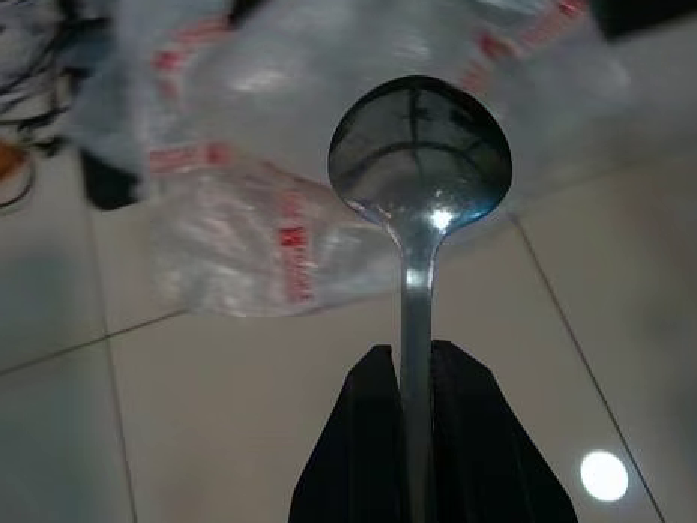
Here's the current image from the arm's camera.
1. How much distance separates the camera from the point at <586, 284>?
The depth of the point at <586, 284> is 769 mm.
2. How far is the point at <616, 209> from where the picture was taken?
The estimated depth of the point at <616, 209> from the camera is 806 mm.
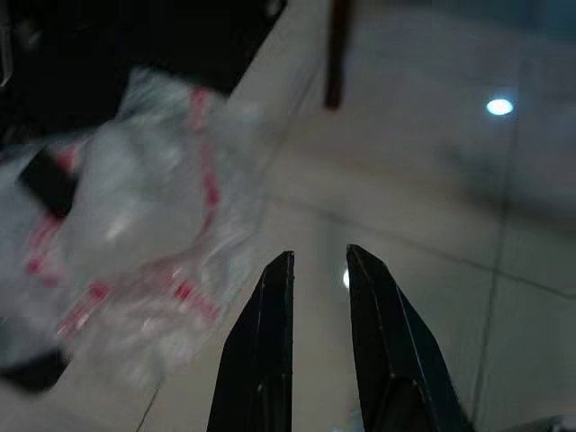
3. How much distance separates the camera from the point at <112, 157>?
The depth of the point at <112, 157> is 548 mm.
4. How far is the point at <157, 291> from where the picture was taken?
The estimated depth of the point at <157, 291> from the camera is 697 mm.
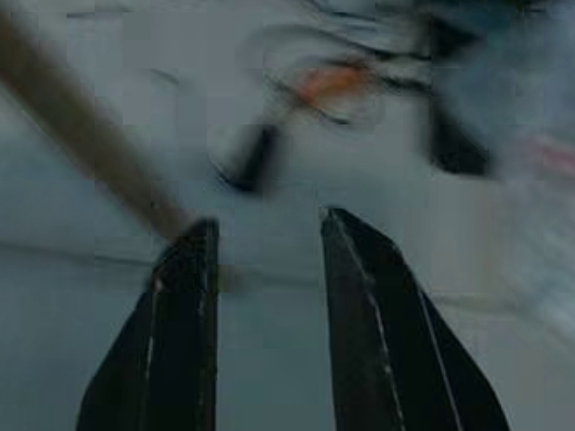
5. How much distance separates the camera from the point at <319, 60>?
The depth of the point at <319, 60> is 1029 mm.
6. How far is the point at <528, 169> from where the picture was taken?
The estimated depth of the point at <528, 169> from the camera is 908 mm.
